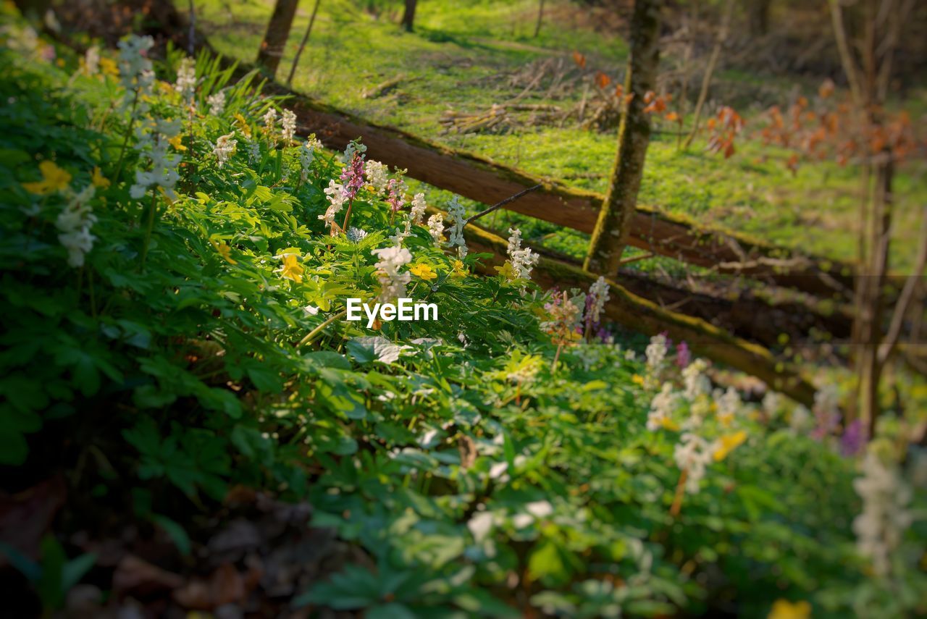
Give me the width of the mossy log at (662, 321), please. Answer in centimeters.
12.7 cm

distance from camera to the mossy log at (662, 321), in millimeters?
4436 mm

